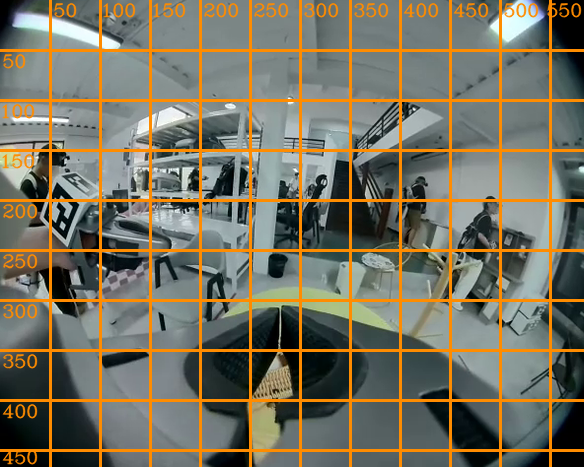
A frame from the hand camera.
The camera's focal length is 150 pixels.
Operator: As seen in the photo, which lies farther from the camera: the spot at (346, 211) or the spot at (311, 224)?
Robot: The spot at (346, 211)
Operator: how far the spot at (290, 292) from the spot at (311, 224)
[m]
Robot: ~1.64 m
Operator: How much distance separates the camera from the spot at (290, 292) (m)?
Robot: ~0.62 m
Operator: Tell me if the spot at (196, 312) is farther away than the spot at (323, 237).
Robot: Nope
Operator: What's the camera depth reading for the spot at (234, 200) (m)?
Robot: ~1.31 m
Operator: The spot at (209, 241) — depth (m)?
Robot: ~0.98 m
